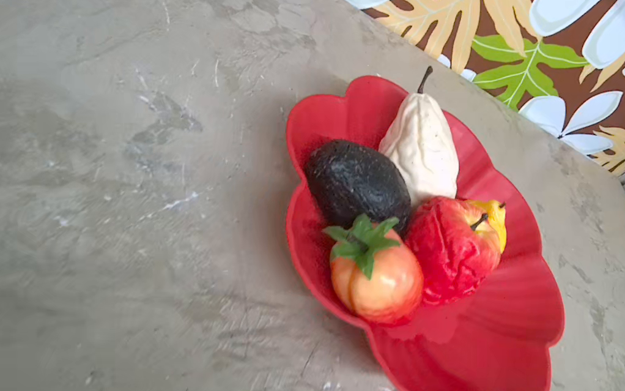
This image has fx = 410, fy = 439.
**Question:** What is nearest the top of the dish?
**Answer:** A whitish pear with a dark stem

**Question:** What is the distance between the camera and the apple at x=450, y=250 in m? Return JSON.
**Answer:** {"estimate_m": 0.257}

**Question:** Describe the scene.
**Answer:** A red, scalloped dish holds several fruits that look artificial, including a whitish pear, a dark avocado, a red and yellow apple and a tomato-like one with green leaves. It sits on a mottled grey surface. A colourful leaf and flower pattern shows in the top right corner.

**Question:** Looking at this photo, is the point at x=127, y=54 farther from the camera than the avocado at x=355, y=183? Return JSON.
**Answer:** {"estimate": true}

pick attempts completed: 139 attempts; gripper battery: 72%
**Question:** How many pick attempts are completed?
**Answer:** 139 pick attempts have been completed.

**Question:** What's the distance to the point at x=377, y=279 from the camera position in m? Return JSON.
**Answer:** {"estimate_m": 0.220}

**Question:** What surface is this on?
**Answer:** A mottled grey surface

